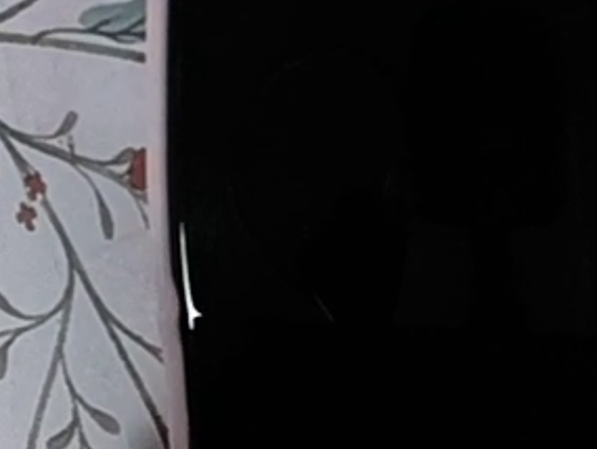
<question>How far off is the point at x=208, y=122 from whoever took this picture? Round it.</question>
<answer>8 centimetres</answer>
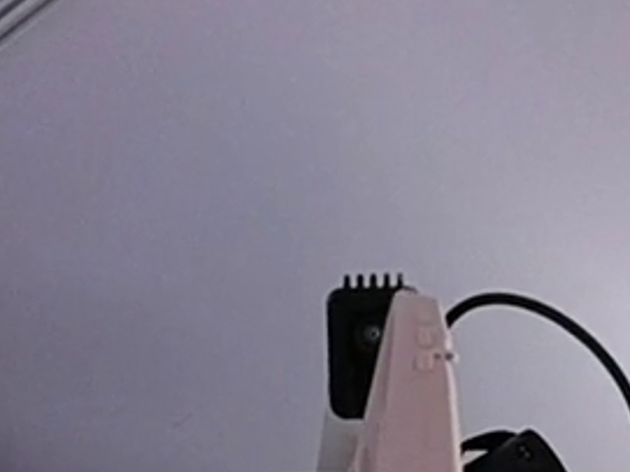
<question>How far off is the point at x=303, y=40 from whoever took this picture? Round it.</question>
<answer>75 centimetres</answer>
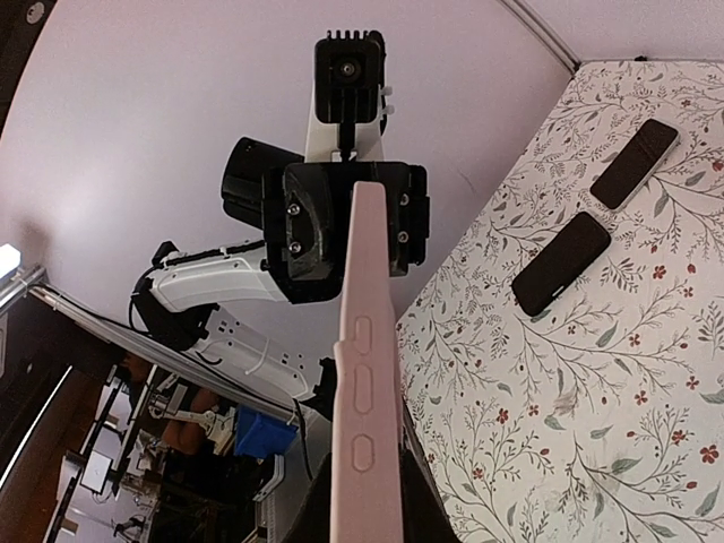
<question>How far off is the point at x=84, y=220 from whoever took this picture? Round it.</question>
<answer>63 centimetres</answer>
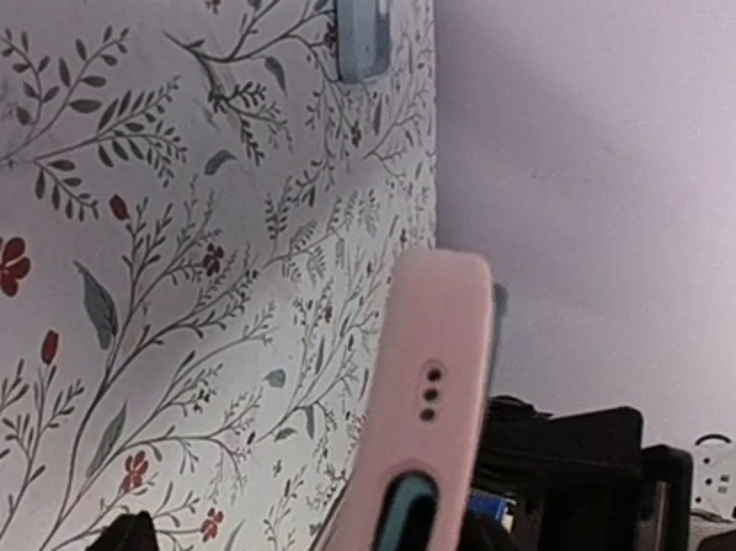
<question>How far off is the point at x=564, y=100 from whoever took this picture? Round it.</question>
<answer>62 centimetres</answer>
